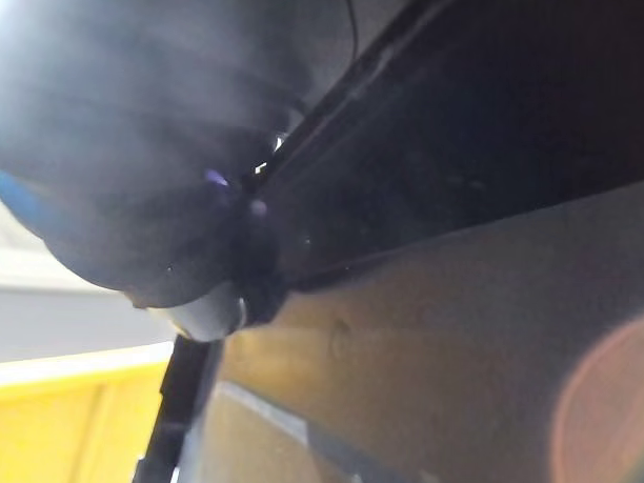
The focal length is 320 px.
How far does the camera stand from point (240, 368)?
0.115m

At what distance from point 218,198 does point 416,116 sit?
0.052 meters

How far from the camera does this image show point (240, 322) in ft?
0.357

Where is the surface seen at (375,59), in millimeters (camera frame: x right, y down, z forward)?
(11, -39, 71)

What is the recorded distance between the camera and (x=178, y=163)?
7.3cm

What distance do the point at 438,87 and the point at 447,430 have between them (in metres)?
0.067

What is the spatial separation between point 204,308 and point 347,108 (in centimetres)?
7.2

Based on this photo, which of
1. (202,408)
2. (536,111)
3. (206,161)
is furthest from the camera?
(202,408)

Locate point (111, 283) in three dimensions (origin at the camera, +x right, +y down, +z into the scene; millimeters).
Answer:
(-62, 13, 92)

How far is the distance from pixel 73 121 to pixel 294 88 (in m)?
0.046

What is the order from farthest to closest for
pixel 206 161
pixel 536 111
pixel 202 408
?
pixel 202 408 > pixel 206 161 > pixel 536 111

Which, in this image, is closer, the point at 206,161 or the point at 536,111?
the point at 536,111

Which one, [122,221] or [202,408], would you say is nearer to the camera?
[122,221]

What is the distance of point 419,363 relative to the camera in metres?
0.068

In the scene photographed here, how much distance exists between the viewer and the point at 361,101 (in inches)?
2.91

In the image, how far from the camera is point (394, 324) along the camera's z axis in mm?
73

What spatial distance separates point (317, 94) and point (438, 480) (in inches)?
3.28

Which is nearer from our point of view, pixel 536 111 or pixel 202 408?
pixel 536 111

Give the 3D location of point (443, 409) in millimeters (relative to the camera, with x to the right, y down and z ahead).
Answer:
(24, 33, 62)

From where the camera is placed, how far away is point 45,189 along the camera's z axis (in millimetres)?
69

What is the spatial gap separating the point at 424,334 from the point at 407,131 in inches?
1.73

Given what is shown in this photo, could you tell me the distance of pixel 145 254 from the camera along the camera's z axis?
84 millimetres

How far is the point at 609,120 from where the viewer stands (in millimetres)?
48
